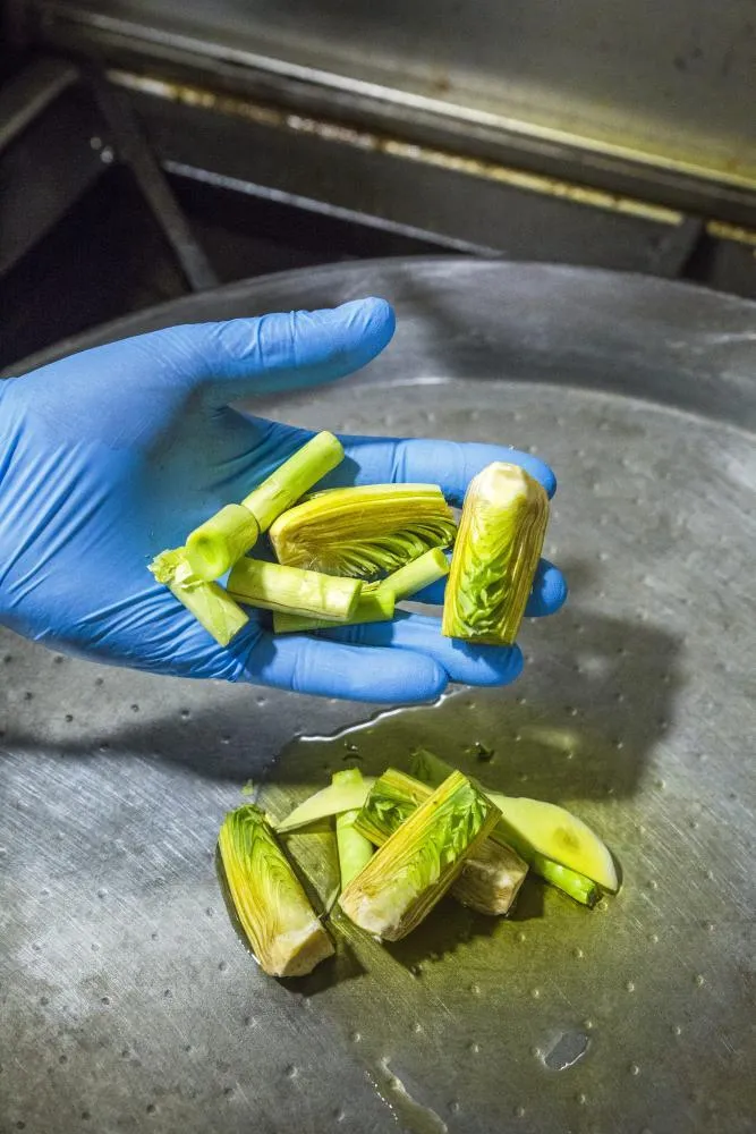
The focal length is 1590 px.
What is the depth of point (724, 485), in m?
0.57
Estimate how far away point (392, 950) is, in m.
0.49
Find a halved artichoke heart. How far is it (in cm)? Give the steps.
Position in the image: (364, 530)
Edge pixels: (271, 541), (452, 516)
Span in the image = √((452 − 271)² + (541 − 516)²) = 183 px
True span ≈ 5.8 cm
Distance from the camera = focal length × true span / span in the image = 1590 × 5.8 / 183 = 50.4 cm
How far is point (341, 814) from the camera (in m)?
0.51
